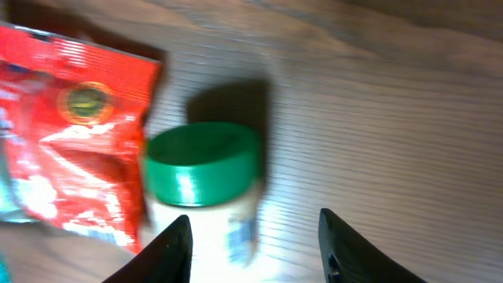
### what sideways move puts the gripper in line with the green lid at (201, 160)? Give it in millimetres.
Roughly 24 millimetres to the left.

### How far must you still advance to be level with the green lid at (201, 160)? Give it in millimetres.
About 40 millimetres.

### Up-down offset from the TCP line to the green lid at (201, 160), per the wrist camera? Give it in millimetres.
Offset is 9 millimetres up.

